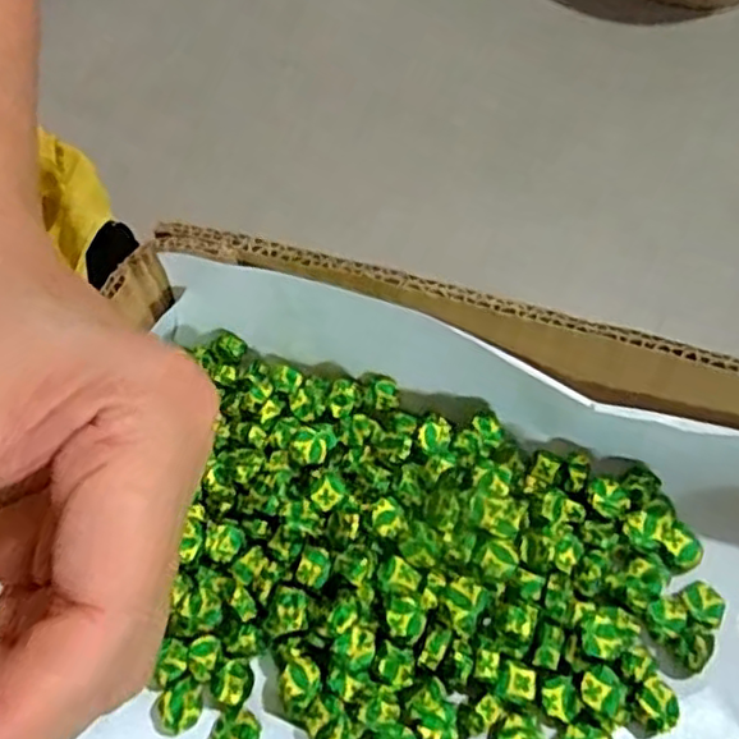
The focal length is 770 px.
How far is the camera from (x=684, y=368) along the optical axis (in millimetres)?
232

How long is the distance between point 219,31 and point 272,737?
0.909 metres

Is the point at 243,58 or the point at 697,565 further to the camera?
the point at 243,58

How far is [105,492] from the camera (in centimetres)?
14.0

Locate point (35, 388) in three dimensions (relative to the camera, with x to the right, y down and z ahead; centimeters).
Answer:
(-6.2, 0.3, 14.5)

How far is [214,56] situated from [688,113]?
0.605m

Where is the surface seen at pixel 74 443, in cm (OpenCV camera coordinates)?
(-5.4, 1.2, 14.4)

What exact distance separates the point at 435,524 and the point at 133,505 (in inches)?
5.04

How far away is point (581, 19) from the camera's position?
2.926 ft

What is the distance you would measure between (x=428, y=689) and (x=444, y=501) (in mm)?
51

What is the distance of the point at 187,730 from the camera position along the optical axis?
24.8 centimetres

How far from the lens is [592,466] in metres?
0.268

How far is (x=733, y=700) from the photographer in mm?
243

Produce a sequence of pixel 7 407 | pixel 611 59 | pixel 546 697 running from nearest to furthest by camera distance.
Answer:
pixel 7 407, pixel 546 697, pixel 611 59

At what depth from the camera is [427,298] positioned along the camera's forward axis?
249 mm

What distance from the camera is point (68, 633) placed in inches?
5.22

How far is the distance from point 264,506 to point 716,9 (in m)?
0.895

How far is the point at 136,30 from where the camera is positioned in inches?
37.99

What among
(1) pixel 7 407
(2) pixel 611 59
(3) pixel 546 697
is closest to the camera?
(1) pixel 7 407

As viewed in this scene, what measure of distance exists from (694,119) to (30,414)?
37.17 inches

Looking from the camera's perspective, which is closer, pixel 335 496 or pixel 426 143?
pixel 335 496

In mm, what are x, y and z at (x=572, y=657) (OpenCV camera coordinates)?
(58, 81, 245)
